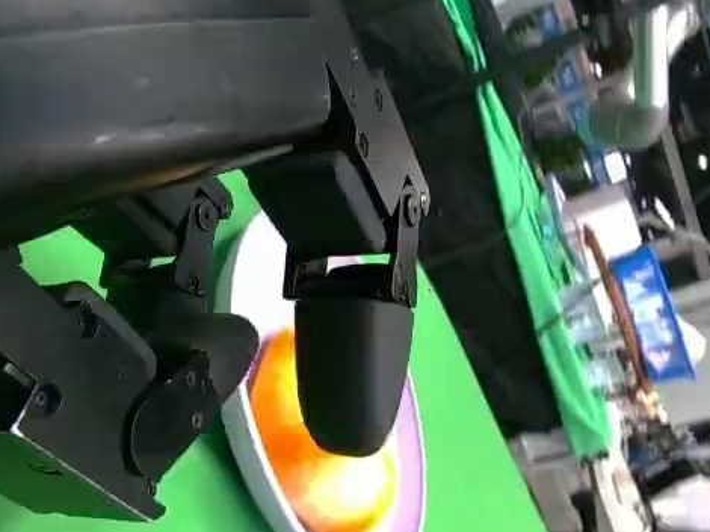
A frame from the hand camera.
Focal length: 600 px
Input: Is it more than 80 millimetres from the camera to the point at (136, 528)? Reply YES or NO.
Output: YES
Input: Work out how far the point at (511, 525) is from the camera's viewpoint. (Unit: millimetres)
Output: 579
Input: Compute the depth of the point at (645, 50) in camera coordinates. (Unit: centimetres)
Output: 139.0
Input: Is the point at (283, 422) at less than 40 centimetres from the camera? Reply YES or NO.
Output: YES
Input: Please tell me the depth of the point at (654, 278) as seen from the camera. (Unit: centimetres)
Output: 101.6
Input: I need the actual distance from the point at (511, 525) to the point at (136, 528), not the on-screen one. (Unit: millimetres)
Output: 484
